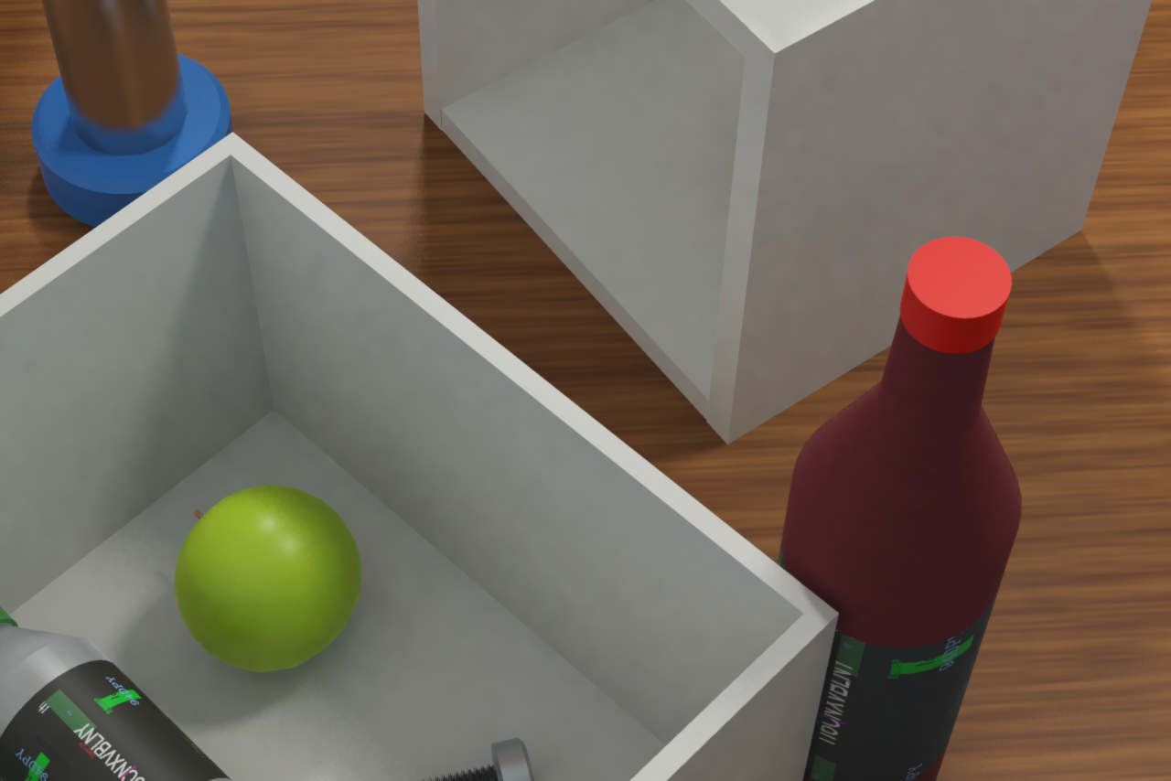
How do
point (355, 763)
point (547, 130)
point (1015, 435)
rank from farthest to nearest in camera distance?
point (547, 130) → point (1015, 435) → point (355, 763)

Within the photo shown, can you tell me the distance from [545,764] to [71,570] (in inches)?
8.50

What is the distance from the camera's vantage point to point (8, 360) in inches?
31.95

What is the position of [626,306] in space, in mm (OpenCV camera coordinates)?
(18, -37, 996)

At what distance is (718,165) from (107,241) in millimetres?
336

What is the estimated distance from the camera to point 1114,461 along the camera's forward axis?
3.181ft

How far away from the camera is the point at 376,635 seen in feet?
2.986

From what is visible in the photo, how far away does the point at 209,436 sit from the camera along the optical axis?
3.111 feet

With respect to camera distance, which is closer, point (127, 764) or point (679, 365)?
point (127, 764)

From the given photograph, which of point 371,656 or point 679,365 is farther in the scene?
point 679,365

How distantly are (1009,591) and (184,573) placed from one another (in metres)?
0.339

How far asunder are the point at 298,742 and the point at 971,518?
1.020ft

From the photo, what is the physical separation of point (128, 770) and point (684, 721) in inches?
8.26

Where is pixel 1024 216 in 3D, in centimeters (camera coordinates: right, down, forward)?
(19.6, -7.8, 99.6)

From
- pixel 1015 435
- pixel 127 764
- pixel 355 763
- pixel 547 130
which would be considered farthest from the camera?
pixel 547 130

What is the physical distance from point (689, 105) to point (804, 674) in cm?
40.0

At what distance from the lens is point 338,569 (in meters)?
0.862

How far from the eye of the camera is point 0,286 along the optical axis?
1.016 m

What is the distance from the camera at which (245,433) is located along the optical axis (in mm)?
967

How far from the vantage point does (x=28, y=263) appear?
1.024m

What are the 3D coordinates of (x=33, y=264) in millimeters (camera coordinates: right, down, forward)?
(-254, -58, 1023)

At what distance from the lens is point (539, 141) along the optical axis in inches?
41.44
